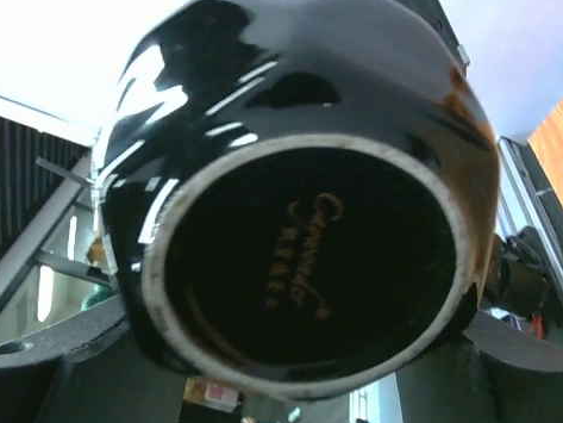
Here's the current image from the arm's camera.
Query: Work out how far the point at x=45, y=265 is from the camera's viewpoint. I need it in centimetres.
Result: It's about 401.4cm away.
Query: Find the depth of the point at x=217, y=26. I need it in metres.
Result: That's 0.071m.
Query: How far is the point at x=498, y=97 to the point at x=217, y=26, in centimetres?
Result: Approximately 75.6cm.
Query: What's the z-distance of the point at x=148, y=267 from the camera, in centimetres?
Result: Roughly 6.5cm from the viewpoint.
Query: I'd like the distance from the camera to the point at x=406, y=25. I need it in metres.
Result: Around 0.079m.
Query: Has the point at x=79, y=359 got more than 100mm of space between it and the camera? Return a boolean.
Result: false
